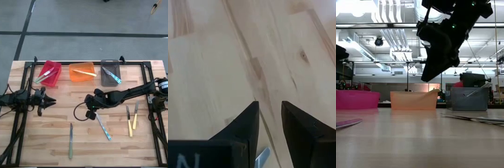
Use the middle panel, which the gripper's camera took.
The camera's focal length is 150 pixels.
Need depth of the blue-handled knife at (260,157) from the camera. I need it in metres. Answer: roughly 0.176 m
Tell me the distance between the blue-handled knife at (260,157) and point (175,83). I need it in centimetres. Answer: roughly 14.1 cm
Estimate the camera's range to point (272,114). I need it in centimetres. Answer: roughly 18.9 cm
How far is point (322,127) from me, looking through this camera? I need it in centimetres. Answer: roughly 6.8 cm
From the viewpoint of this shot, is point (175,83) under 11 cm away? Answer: no
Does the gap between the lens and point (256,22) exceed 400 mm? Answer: no
